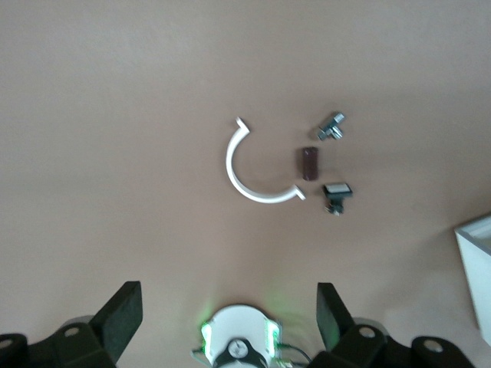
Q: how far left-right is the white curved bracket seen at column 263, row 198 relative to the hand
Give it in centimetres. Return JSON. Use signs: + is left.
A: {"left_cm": -4}
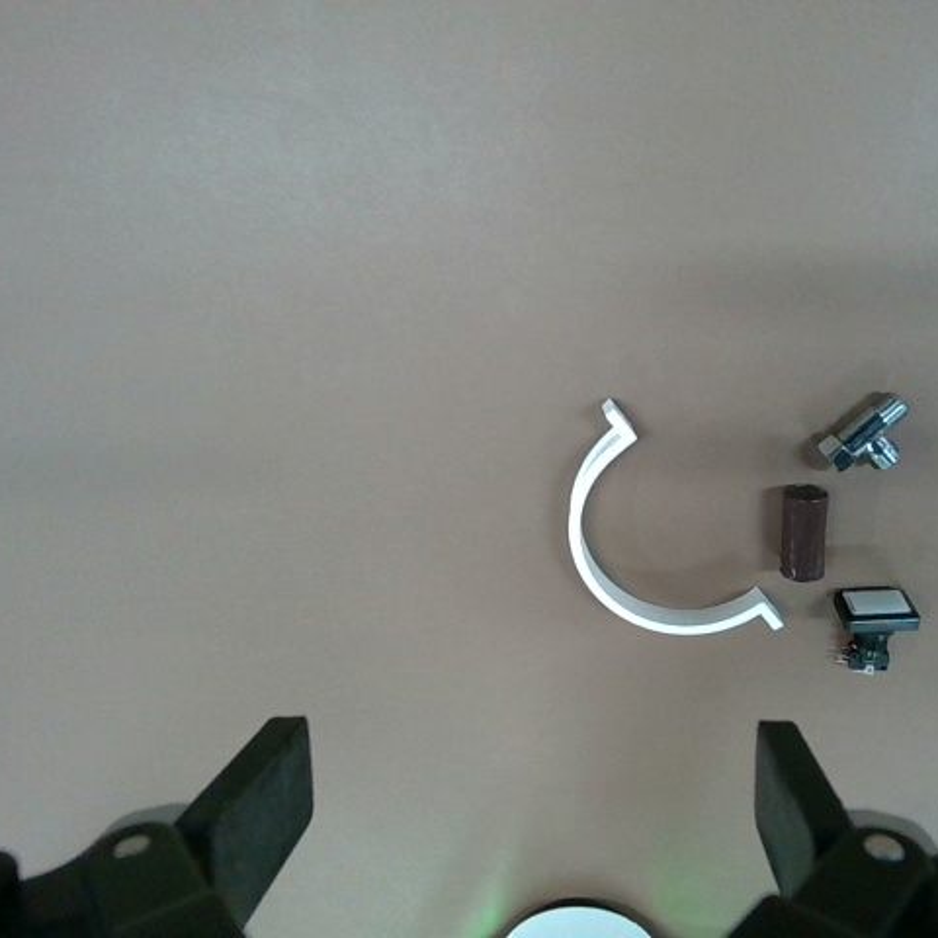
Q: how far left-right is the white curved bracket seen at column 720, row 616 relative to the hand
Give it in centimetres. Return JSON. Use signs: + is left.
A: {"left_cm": -11}
